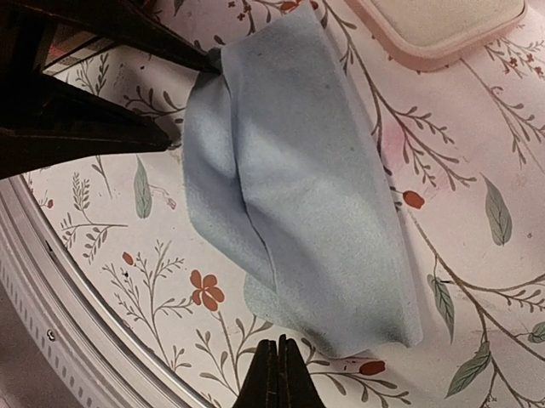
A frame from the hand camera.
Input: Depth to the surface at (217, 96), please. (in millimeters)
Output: 112
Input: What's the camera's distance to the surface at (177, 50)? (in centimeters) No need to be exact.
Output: 9
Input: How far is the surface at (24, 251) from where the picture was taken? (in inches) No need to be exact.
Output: 7
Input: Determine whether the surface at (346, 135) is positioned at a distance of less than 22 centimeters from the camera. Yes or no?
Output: yes
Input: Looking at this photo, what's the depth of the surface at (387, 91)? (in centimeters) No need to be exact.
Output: 10
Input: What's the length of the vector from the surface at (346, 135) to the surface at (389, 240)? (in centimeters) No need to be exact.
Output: 4
